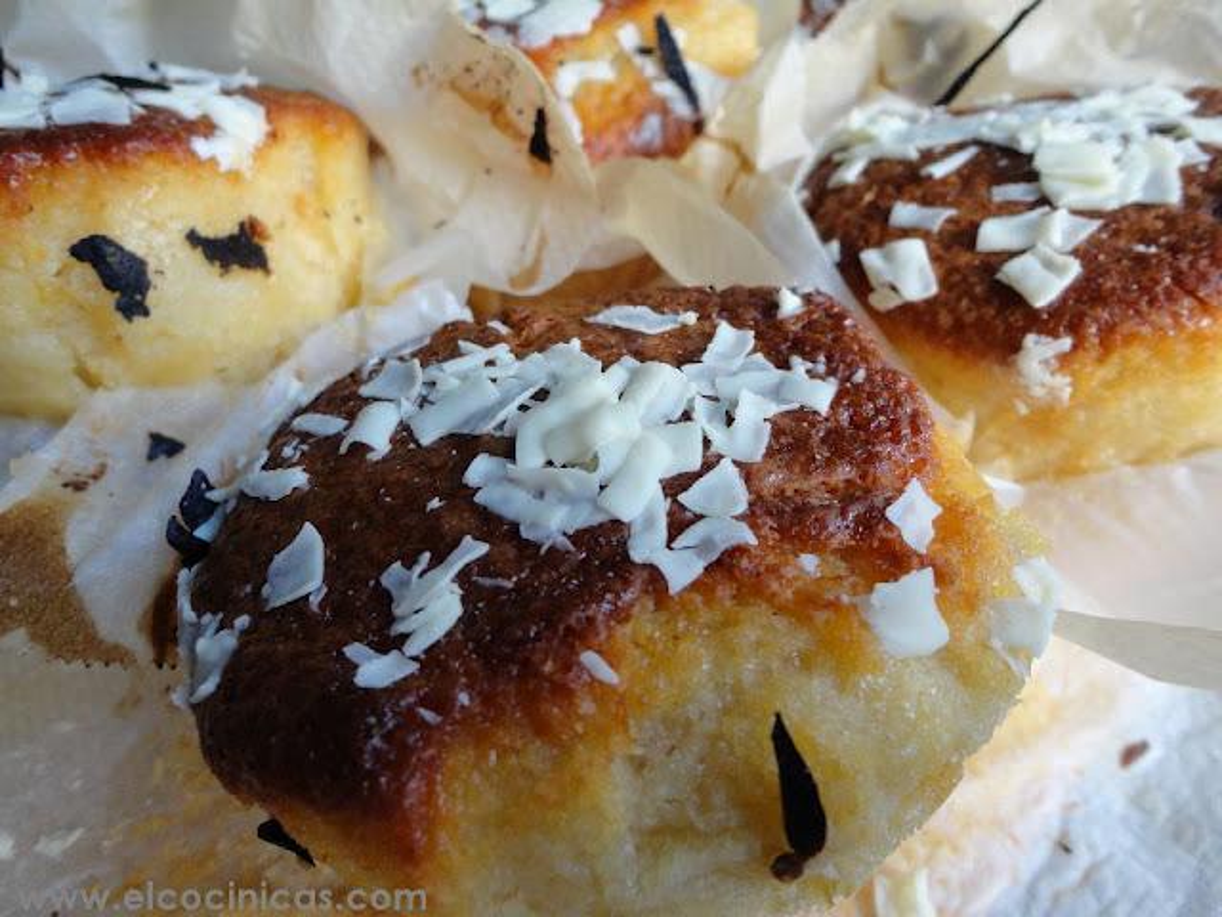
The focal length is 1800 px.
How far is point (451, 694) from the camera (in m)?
0.139
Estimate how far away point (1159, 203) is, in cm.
19.3
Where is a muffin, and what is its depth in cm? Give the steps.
Position in the image: (606, 610)
Edge pixels: (186, 640), (1049, 579)
Size in the image = √((1049 − 186)² + (640 − 579)²) = 865 px
Actual size ≈ 6.9 cm
Distance = focal length × actual size ÷ size in the image = 1800 × 6.9 ÷ 865 = 14.4 cm
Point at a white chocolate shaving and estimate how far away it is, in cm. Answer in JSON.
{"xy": [907, 616], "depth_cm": 14.2}
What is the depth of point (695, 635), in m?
0.142
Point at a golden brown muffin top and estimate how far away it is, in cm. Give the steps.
Position in the image: (514, 581)
Edge pixels: (199, 713), (904, 381)
Size in the image = √((904 − 199)² + (713 − 381)²) = 779 px
Actual size ≈ 6.3 cm
Distance = focal length × actual size ÷ size in the image = 1800 × 6.3 ÷ 779 = 14.6 cm
